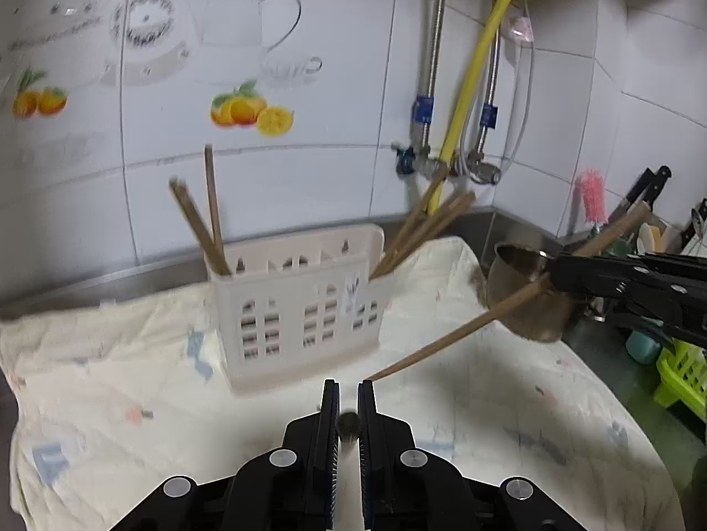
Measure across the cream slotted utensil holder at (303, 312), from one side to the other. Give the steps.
True span ~ 15.3 cm
Edge pixels: (290, 235), (321, 372)
Span in the image = sqrt((321 - 290)**2 + (372 - 235)**2) = 140 px
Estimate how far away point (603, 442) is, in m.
0.308
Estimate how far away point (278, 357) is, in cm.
34.2
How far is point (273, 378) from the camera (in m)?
0.353
